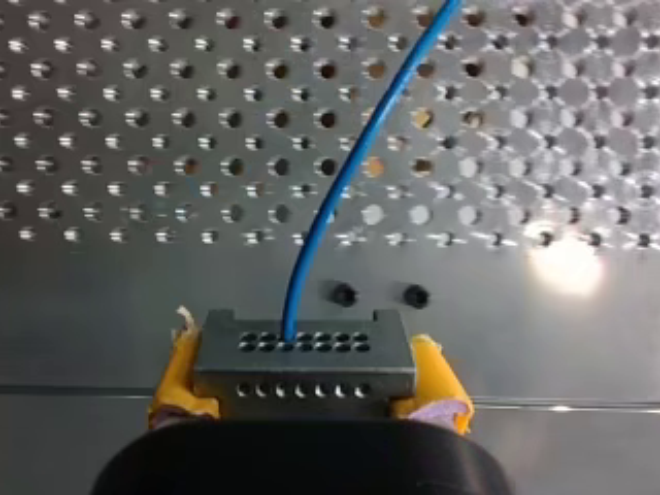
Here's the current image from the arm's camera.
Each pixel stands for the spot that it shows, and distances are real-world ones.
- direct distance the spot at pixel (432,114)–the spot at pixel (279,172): 6.8 centimetres
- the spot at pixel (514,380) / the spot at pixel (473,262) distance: 5.3 centimetres
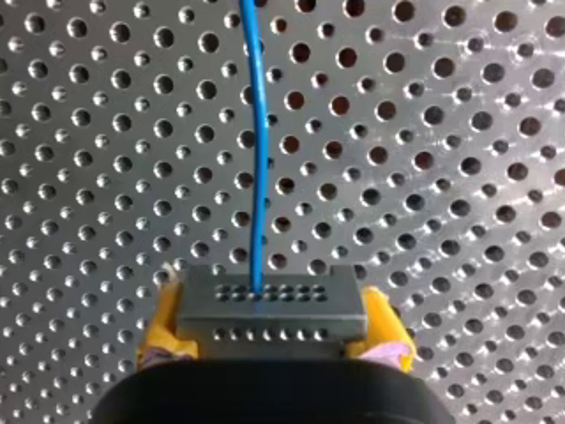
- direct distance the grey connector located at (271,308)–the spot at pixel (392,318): 2.8 centimetres
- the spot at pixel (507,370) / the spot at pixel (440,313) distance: 4.9 centimetres
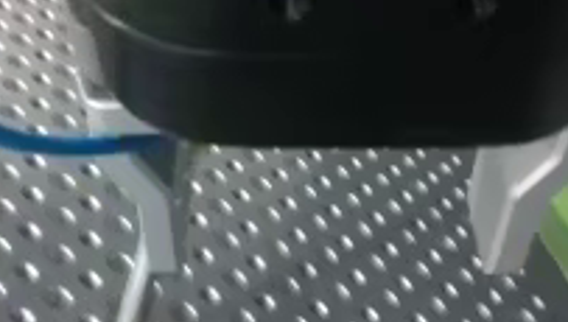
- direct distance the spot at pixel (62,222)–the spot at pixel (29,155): 3.5 centimetres
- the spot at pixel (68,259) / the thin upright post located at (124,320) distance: 5.0 centimetres
